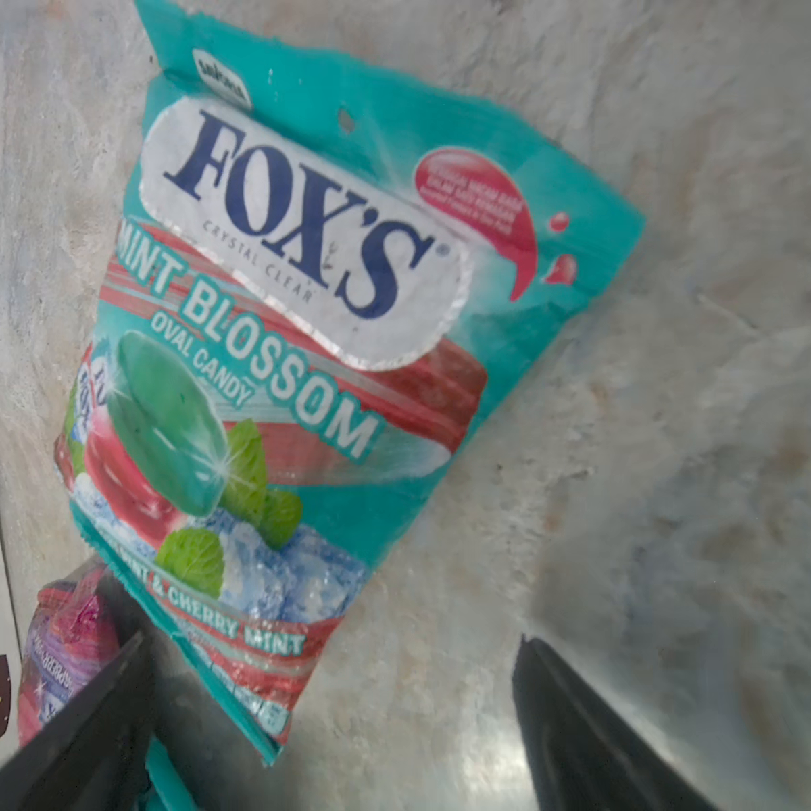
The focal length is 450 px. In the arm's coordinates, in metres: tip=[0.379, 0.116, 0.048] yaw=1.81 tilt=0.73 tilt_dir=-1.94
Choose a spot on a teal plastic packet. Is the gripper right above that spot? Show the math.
Teal plastic packet: pixel (365, 243)
Going straight down, the gripper lands at: (419, 601)
Offset right in the picture ≈ 0.000 m
Offset up in the picture ≈ 0.082 m
Picture right, in the arm's axes = (cos(yaw), sin(yaw)) = (cos(1.81), sin(1.81)) = (-0.237, 0.972)
Picture up, in the arm's axes = (-sin(yaw), cos(yaw)) = (-0.972, -0.237)
Move = offset right × picture right + offset up × picture up = 0.000 × (-0.237, 0.972) + 0.082 × (-0.972, -0.237) = (-0.080, -0.019) m
Goal = tip + move = (0.379, 0.116) + (-0.080, -0.019) = (0.299, 0.097) m
Length of the move = √((-0.080)² + (-0.019)²) = 0.082 m
Lined up (within 0.02 m)? 0.082 ≥ 0.02, so no
